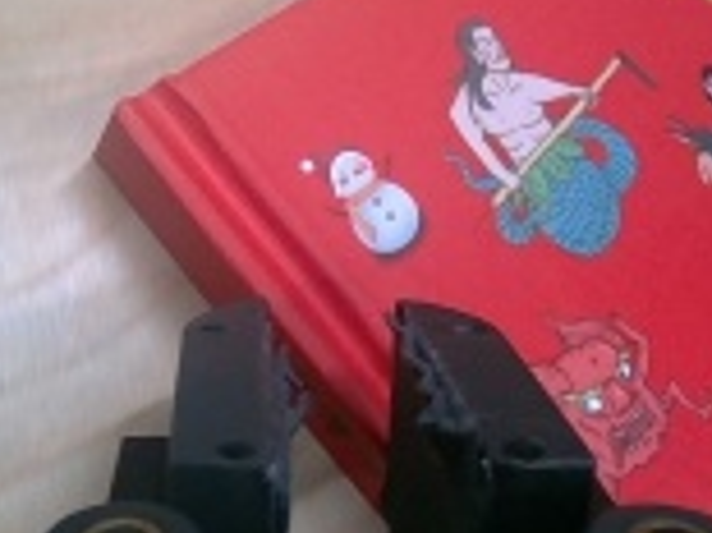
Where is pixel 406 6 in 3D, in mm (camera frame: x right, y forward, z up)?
(5, 123, 30)

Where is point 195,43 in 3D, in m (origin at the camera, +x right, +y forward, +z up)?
(-0.021, 0.133, 0.029)

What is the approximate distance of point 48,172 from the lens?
0.379 feet

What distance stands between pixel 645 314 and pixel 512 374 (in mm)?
45

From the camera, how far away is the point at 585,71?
13.9 centimetres

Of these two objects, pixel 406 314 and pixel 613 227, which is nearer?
pixel 406 314

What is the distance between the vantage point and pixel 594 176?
0.132 metres

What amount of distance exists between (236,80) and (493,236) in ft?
0.112

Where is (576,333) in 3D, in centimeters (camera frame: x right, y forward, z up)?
(2.5, 11.7, -0.8)

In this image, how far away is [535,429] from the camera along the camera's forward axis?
0.077m

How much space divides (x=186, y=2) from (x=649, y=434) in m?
0.080

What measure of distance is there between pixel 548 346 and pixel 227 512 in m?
0.053

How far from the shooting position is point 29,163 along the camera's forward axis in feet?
0.376

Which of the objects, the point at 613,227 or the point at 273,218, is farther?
the point at 613,227

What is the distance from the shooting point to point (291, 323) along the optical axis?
0.100 metres

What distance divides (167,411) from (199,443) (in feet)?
0.130

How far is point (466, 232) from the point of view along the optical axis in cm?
11.4

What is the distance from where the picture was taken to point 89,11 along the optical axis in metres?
0.126

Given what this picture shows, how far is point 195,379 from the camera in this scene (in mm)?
83

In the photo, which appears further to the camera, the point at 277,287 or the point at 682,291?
the point at 682,291

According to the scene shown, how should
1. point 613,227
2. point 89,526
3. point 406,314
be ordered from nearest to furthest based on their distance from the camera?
point 89,526 → point 406,314 → point 613,227

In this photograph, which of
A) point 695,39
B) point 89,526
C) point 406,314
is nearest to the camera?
point 89,526

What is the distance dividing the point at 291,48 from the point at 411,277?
0.091ft
